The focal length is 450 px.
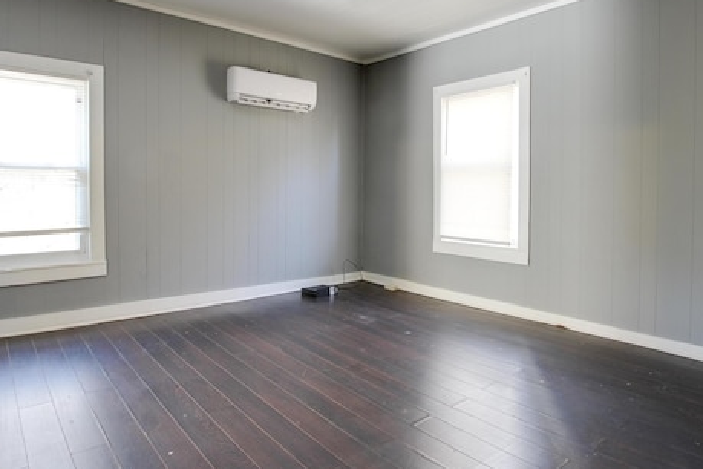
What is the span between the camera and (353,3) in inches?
149

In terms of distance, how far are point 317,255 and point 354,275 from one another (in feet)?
2.03

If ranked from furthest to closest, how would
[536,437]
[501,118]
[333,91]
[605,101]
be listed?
[333,91] > [501,118] > [605,101] > [536,437]

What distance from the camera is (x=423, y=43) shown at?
4.72m

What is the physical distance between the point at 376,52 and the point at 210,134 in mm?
2204

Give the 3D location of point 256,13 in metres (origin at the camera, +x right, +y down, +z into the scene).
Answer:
(-0.88, -2.08, 4.08)

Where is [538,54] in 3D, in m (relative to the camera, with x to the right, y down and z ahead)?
(1.64, -1.58, 3.75)

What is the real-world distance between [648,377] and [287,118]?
3.95 m

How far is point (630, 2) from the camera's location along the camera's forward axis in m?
3.17

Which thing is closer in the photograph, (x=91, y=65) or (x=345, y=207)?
(x=91, y=65)

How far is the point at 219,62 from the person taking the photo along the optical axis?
14.2ft

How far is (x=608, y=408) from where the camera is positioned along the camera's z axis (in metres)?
2.38

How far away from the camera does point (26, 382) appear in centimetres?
272

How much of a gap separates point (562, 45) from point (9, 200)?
456cm

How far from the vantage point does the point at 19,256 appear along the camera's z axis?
141 inches

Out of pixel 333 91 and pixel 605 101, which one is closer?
pixel 605 101

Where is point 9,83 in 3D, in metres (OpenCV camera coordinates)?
(-2.59, -1.16, 3.43)

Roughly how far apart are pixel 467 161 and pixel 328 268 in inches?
82.1

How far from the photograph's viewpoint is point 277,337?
3526mm

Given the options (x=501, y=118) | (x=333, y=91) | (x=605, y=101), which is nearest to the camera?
(x=605, y=101)

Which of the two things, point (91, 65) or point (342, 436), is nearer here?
point (342, 436)

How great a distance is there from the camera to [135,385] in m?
2.68

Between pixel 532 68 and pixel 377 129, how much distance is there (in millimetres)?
2030
